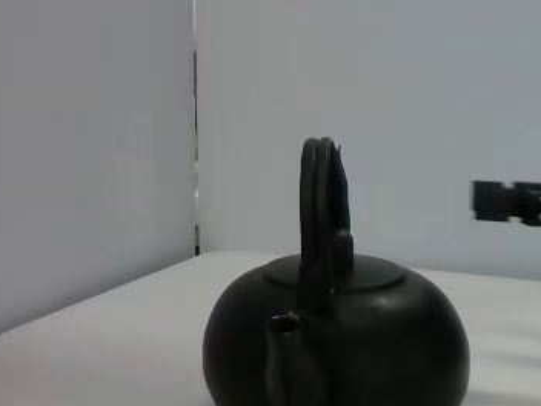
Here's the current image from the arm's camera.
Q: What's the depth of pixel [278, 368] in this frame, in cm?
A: 41.2 centimeters, roughly.
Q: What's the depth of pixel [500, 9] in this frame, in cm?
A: 81.2 centimeters, roughly.
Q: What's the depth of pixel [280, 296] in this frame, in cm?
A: 43.5 centimeters, roughly.
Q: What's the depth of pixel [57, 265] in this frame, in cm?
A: 73.9 centimeters, roughly.
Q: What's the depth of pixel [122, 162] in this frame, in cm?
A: 81.5 centimeters, roughly.
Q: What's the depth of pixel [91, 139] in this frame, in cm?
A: 77.0 centimeters, roughly.
